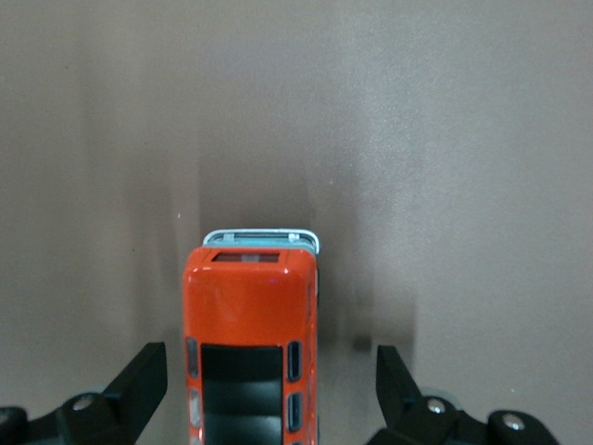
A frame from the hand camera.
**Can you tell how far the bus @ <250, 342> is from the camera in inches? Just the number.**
4.5

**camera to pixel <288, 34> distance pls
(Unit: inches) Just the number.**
6.1

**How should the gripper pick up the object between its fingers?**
Close the fingers gently and evenly on its two long sides, then lift it straight up.

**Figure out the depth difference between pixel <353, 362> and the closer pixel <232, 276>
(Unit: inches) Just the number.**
2.2

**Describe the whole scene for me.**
An orange toy vehicle with a dark roof panel and a pale blue bumper sits on a plain, slightly shiny grey surface, cut off by the bottom edge of the photo. A black gripper finger with metal screws reaches in on each side of it. The rest of the surface is empty, with soft reflections and shadows.

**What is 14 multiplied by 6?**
14 multiplied by 6 is 84.

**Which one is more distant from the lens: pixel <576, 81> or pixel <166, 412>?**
pixel <166, 412>

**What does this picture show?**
It shows an orange toy vehicle on a grey surface, between the two black fingers of a gripper.

